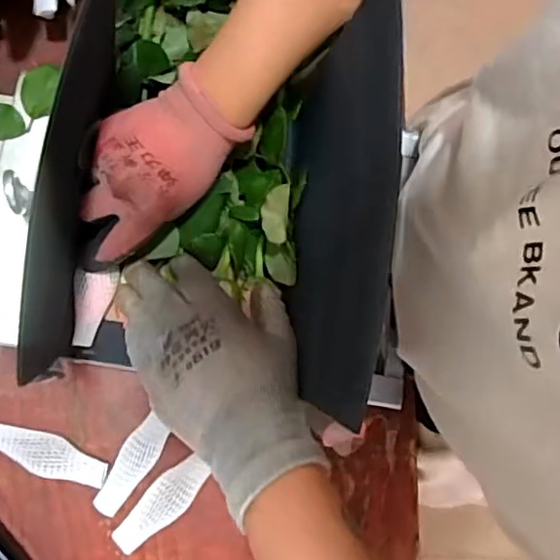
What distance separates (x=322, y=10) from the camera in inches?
13.40

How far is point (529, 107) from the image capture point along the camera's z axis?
11.07 inches

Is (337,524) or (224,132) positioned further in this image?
(224,132)

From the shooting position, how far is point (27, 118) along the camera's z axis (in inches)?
18.04

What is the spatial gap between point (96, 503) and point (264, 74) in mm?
328

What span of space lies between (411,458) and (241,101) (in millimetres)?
305

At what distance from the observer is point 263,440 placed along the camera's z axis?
34.1 centimetres

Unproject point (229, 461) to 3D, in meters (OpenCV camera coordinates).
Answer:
(-0.030, 0.095, 0.346)

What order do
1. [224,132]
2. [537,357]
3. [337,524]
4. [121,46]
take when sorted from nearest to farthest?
[537,357]
[337,524]
[224,132]
[121,46]

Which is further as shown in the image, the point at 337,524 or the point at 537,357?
the point at 337,524

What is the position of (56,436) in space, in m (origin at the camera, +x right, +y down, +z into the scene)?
(-0.169, 0.114, 0.457)

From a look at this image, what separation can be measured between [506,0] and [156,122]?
1.537 ft

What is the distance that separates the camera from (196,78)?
1.221 feet

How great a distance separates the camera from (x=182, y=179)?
0.382 meters

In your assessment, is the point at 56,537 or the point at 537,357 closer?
the point at 537,357

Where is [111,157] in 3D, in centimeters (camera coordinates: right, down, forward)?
(-10.7, -7.9, 36.6)

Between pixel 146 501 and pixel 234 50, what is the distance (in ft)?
1.065

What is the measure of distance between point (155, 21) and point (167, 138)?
0.141 meters

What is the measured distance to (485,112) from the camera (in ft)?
1.036

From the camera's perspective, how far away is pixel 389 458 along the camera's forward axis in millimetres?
505

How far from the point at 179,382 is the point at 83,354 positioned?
116 mm

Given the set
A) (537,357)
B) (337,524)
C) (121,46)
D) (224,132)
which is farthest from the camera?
(121,46)

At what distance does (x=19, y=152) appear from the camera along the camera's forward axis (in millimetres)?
456
